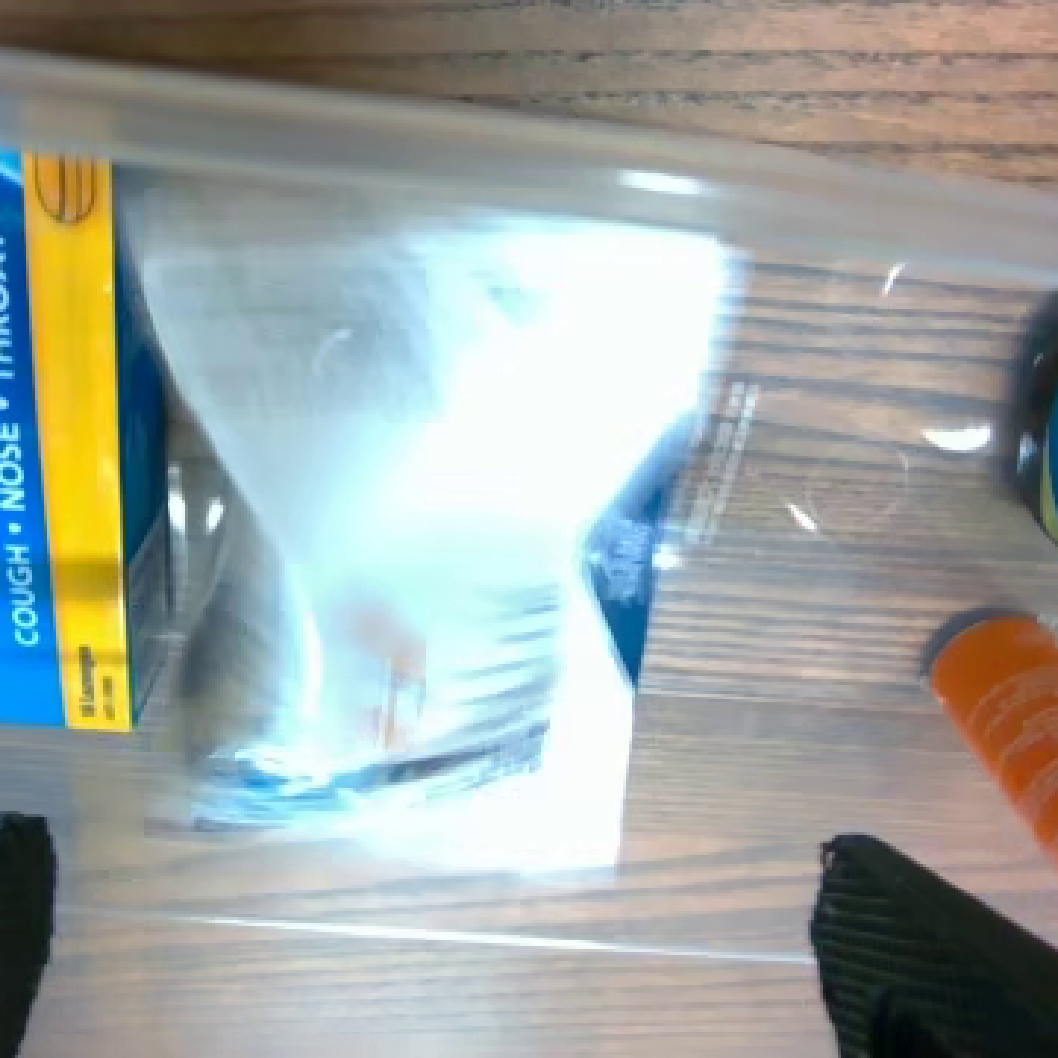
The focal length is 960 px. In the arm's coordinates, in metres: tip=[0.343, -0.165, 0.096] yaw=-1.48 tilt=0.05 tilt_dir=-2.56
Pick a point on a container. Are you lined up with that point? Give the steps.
Container: pixel (580, 912)
Where the gripper would land: (412, 445)
Error right in the image ≈ 0.046 m
Error up in the image ≈ -0.138 m
Image right, in the arm's axes = (cos(yaw), sin(yaw)) = (cos(-1.48), sin(-1.48)) = (0.091, -0.996)
Image up, in the arm's axes = (-sin(yaw), cos(yaw)) = (0.996, 0.091)
Move = error right · image right + error up · image up = 0.046 · (0.091, -0.996) + (-0.138) · (0.996, 0.091) = (-0.133, -0.058) m
New position = tip + move = (0.343, -0.165) + (-0.133, -0.058) = (0.210, -0.223) m
Distance to move = √((-0.133)² + (-0.058)²) = 0.145 m
Lined up (within 0.02 m)? 0.145 ≥ 0.02, so no
